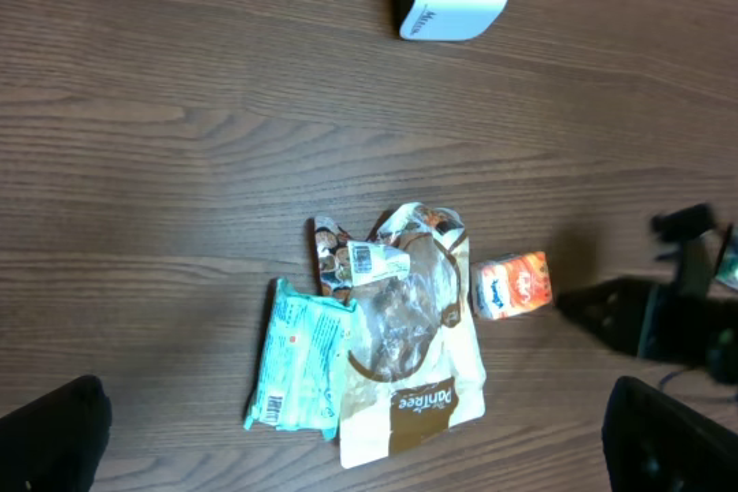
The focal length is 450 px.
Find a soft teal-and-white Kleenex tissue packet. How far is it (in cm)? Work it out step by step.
Location: (301, 377)
Endpoints: (290, 429), (320, 296)
Apparent span = sqrt((320 - 290)**2 + (429 - 296)**2) = 136 px
Real span ~ 11.4 cm
Distance = focal length * real span / apparent span = 450 * 11.4 / 136 = 37.7 cm
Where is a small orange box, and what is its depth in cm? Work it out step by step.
Location: (511, 284)
Endpoints: (505, 258), (516, 315)
Apparent span = sqrt((516 - 505)**2 + (315 - 258)**2) = 58 px
Real span ~ 5.4 cm
Distance = focal length * real span / apparent span = 450 * 5.4 / 58 = 41.9 cm
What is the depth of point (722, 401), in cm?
52.7
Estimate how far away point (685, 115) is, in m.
0.515
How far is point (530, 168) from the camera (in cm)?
45.4
